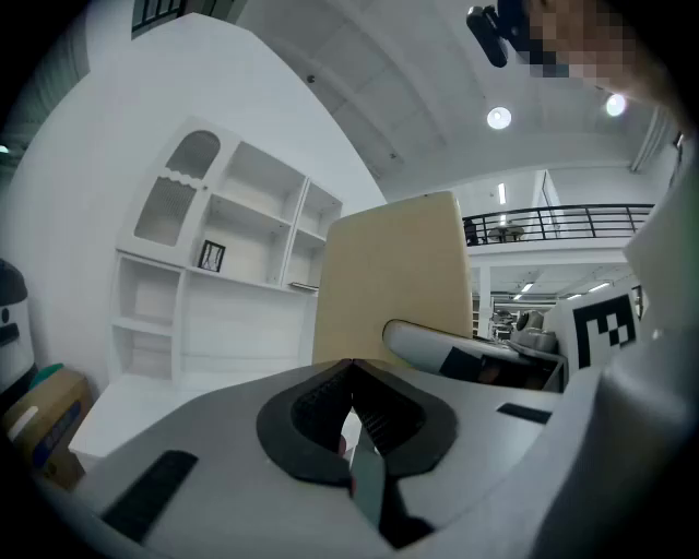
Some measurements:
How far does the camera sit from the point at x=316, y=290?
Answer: 86.3 centimeters.
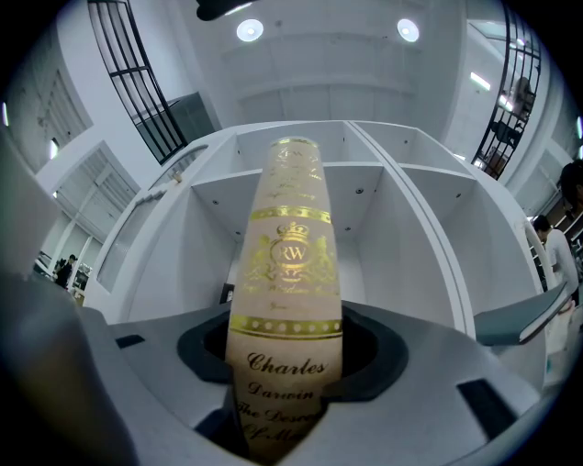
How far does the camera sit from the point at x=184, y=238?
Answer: 24.2 centimeters.
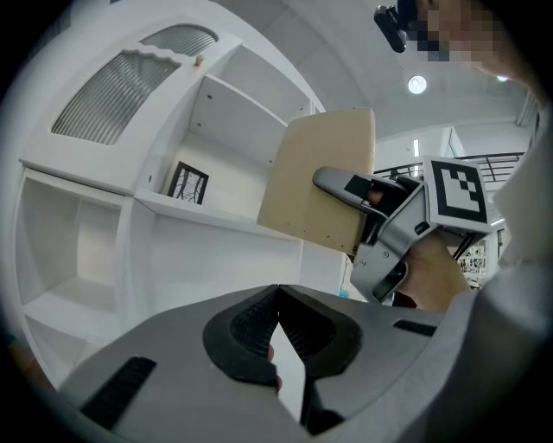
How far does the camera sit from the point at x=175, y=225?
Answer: 35.2 centimeters.
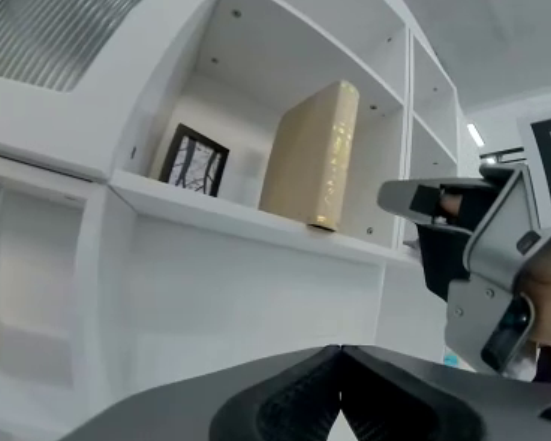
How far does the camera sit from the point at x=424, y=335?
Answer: 48.8 centimeters.
